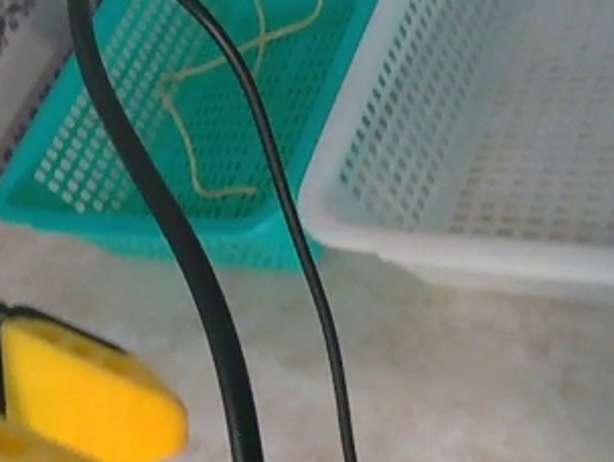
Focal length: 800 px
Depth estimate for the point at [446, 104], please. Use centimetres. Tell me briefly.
From the viewpoint of this photo, the point at [446, 104] is 55.2 cm away.
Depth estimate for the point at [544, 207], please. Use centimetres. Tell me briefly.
From the viewpoint of this photo, the point at [544, 207] is 50.3 cm away.
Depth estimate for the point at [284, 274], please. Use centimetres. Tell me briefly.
From the viewpoint of this photo, the point at [284, 274] is 56.7 cm away.
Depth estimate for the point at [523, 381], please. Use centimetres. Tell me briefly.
From the viewpoint of this photo, the point at [523, 381] is 44.9 cm away.
